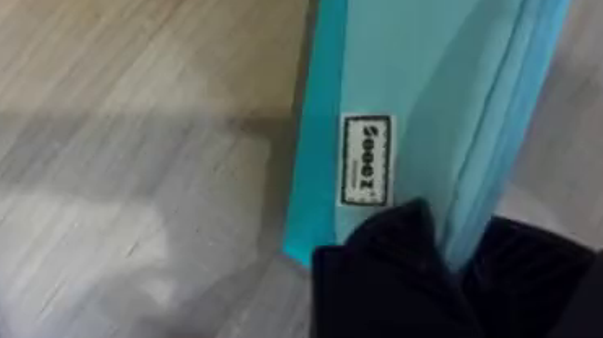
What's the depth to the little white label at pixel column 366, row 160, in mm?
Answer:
The camera is 205 mm from the little white label at pixel column 366, row 160.
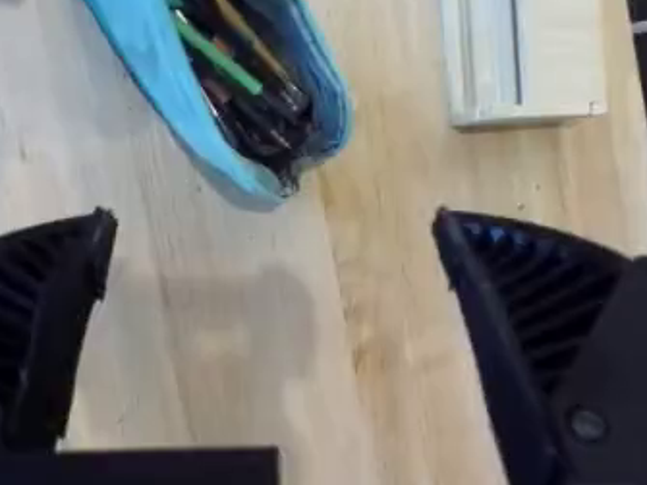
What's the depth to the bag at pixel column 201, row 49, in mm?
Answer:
The camera is 482 mm from the bag at pixel column 201, row 49.
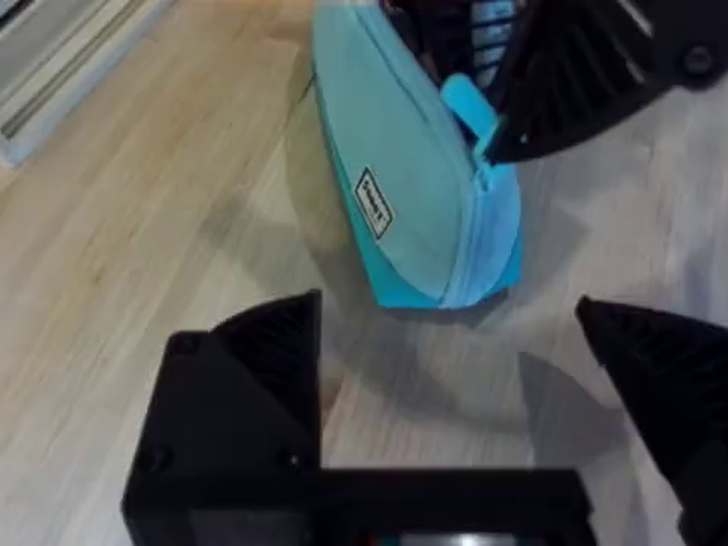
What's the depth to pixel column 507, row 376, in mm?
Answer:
The camera is 275 mm from pixel column 507, row 376.
